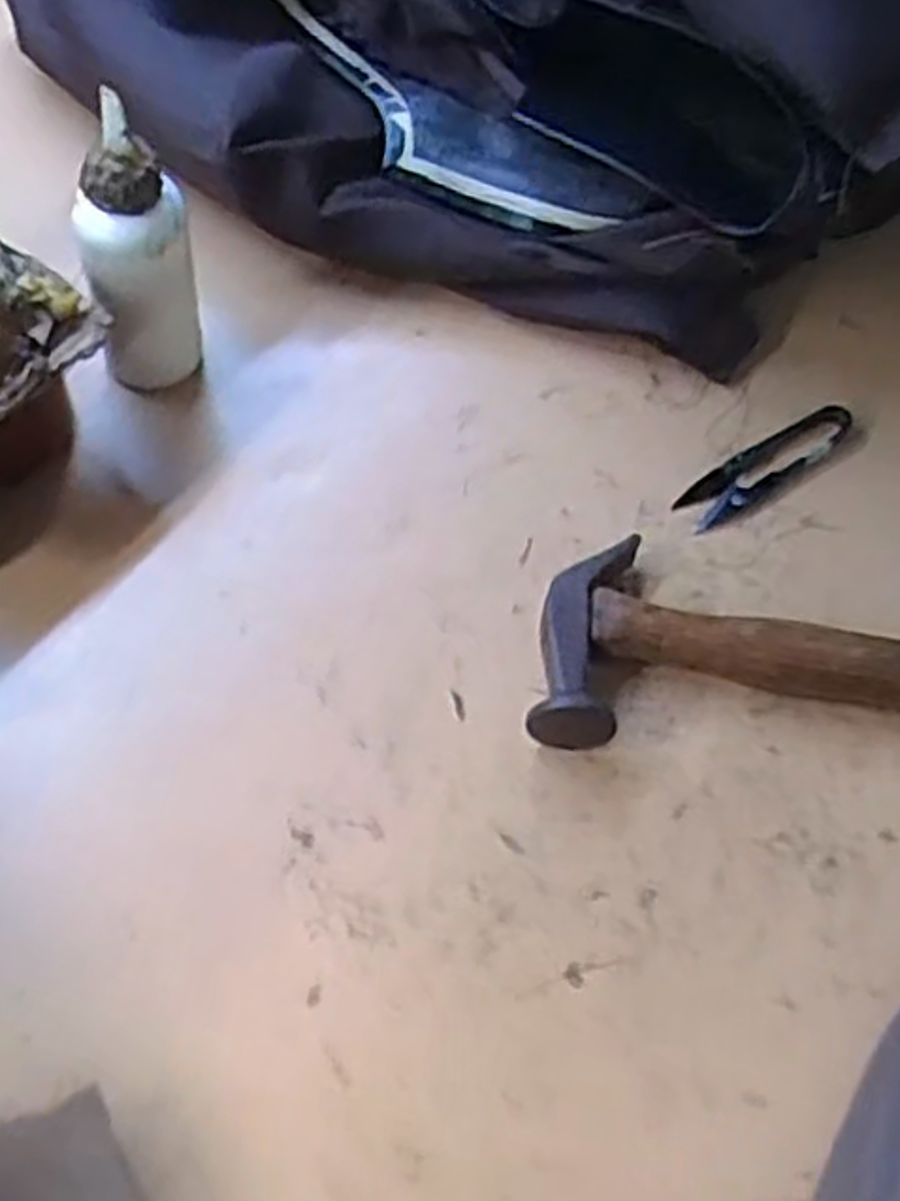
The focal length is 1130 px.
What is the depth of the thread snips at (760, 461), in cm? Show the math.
Opposite edges: (673, 512), (848, 409)
Actual size ≈ 9.4 cm
Apparent size = √((848 - 673)² + (512 - 409)²) = 203 px
Distance from the camera = focal length · actual size / apparent size = 1130 · 9.4 / 203 = 52.3 cm
